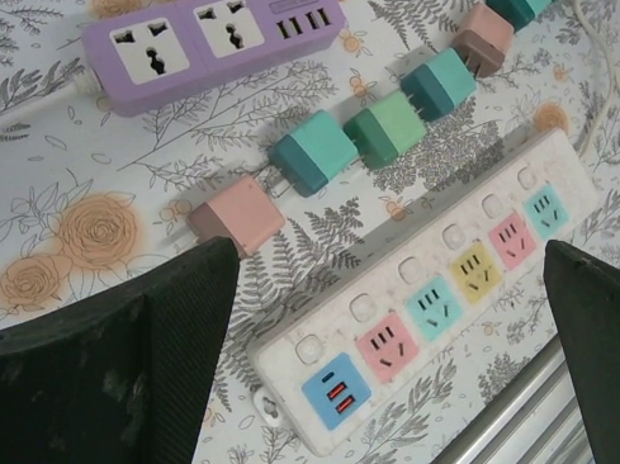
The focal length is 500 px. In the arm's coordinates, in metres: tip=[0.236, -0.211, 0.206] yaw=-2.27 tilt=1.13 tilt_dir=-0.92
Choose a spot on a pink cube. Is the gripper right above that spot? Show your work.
Pink cube: at (241, 213)
Spot straight below the gripper: (266, 273)
Offset right in the picture ≈ -0.021 m
Offset up in the picture ≈ 0.034 m
Picture right, in the arm's axes = (cos(yaw), sin(yaw)) = (cos(-2.27), sin(-2.27)) = (-0.644, -0.765)
Picture up, in the arm's axes = (-sin(yaw), cos(yaw)) = (0.765, -0.644)
Move = offset right × picture right + offset up × picture up = -0.021 × (-0.644, -0.765) + 0.034 × (0.765, -0.644) = (0.040, -0.006) m
Target = tip + move = (0.236, -0.211) + (0.040, -0.006) = (0.276, -0.217) m
Distance to move = √(0.040² + (-0.006)²) = 0.040 m
Lined up (within 0.02 m)? 0.040 ≥ 0.02, so no
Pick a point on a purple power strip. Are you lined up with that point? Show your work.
Purple power strip: at (154, 57)
Spot straight below the gripper: (266, 273)
Offset right in the picture ≈ -0.078 m
Offset up in the picture ≈ 0.121 m
Picture right, in the arm's axes = (cos(yaw), sin(yaw)) = (cos(-2.27), sin(-2.27)) = (-0.644, -0.765)
Picture up, in the arm's axes = (-sin(yaw), cos(yaw)) = (0.765, -0.644)
Move = offset right × picture right + offset up × picture up = -0.078 × (-0.644, -0.765) + 0.121 × (0.765, -0.644) = (0.143, -0.018) m
Target = tip + move = (0.236, -0.211) + (0.143, -0.018) = (0.379, -0.229) m
Distance to move = √(0.143² + (-0.018)²) = 0.144 m
Lined up (within 0.02 m)? 0.144 ≥ 0.02, so no
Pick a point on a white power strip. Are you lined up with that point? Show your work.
White power strip: at (336, 359)
Spot straight below the gripper: (266, 273)
Offset right in the picture ≈ 0.041 m
Offset up in the picture ≈ -0.052 m
Picture right, in the arm's axes = (cos(yaw), sin(yaw)) = (cos(-2.27), sin(-2.27)) = (-0.644, -0.765)
Picture up, in the arm's axes = (-sin(yaw), cos(yaw)) = (0.765, -0.644)
Move = offset right × picture right + offset up × picture up = 0.041 × (-0.644, -0.765) + (-0.052) × (0.765, -0.644) = (-0.066, 0.002) m
Target = tip + move = (0.236, -0.211) + (-0.066, 0.002) = (0.170, -0.209) m
Distance to move = √((-0.066)² + 0.002²) = 0.066 m
Lined up (within 0.02 m)? 0.066 ≥ 0.02, so no
